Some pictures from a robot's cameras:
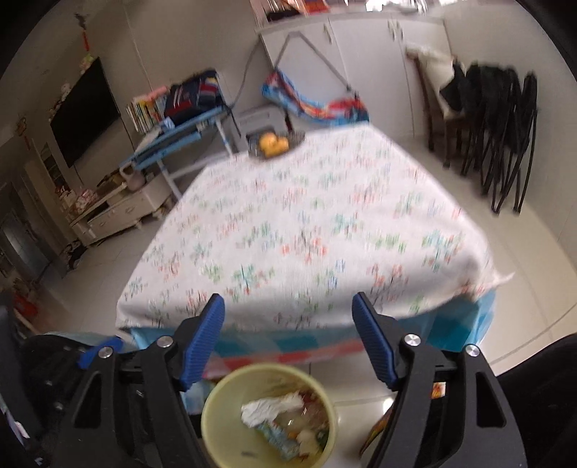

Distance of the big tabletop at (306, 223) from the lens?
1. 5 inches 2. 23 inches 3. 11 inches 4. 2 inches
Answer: 3. 11 inches
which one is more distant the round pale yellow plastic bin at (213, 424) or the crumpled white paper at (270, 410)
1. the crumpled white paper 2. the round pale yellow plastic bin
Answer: 1. the crumpled white paper
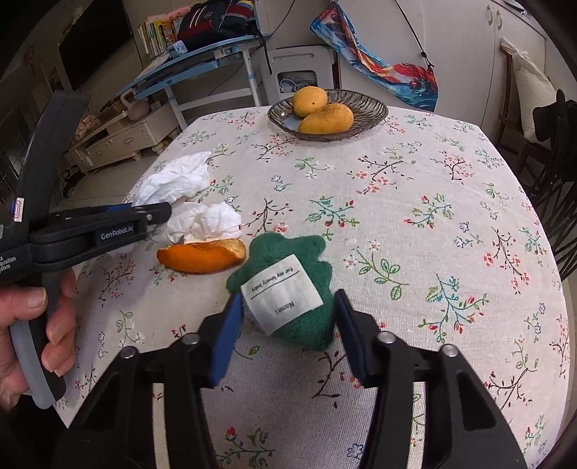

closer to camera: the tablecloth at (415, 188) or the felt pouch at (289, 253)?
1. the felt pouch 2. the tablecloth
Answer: 1. the felt pouch
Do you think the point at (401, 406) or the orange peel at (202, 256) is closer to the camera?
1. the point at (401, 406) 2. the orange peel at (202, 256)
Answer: 1. the point at (401, 406)
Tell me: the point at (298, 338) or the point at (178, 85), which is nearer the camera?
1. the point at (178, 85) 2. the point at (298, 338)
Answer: 2. the point at (298, 338)
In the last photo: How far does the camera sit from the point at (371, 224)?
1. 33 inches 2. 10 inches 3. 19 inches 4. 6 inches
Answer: 4. 6 inches
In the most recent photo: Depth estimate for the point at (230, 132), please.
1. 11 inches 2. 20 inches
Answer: 1. 11 inches
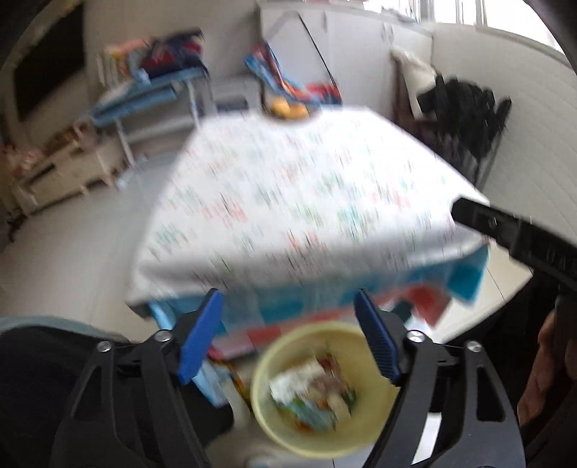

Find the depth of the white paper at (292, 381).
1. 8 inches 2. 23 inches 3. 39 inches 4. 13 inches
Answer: 4. 13 inches
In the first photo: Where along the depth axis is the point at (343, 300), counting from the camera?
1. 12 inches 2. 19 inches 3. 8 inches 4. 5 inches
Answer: 3. 8 inches
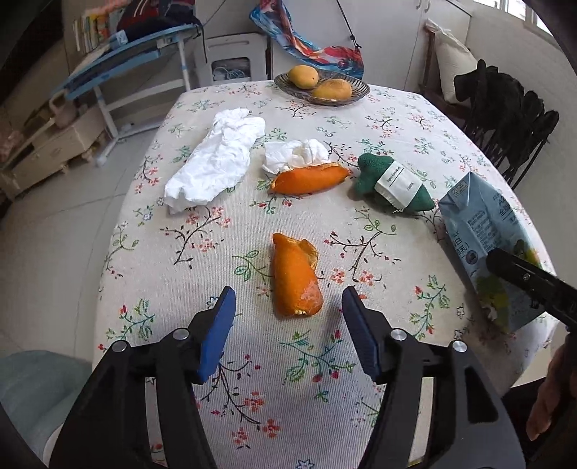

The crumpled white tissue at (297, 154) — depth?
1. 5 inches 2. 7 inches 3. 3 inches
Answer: 2. 7 inches
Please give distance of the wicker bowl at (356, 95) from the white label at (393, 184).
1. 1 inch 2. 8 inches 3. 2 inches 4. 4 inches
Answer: 2. 8 inches
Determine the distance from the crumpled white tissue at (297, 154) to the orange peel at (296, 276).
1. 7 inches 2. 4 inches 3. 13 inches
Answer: 2. 4 inches
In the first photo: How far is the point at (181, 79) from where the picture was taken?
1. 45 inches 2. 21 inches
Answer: 1. 45 inches
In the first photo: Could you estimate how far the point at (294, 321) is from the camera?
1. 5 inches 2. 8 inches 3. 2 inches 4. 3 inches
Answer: 2. 8 inches
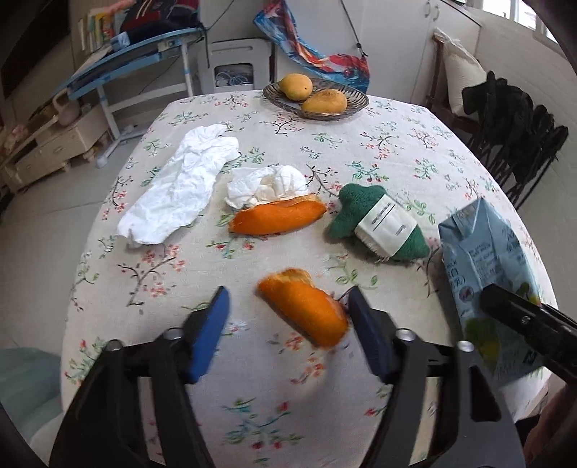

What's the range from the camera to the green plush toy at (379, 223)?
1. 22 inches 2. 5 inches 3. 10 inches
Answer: 2. 5 inches
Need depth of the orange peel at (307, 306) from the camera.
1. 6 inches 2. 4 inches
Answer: 2. 4 inches
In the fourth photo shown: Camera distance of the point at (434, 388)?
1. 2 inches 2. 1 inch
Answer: 1. 2 inches
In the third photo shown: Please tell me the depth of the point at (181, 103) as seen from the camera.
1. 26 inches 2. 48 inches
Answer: 2. 48 inches
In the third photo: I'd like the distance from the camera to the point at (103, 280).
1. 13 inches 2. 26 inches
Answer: 2. 26 inches
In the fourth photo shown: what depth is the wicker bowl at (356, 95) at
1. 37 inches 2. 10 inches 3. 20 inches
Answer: 2. 10 inches
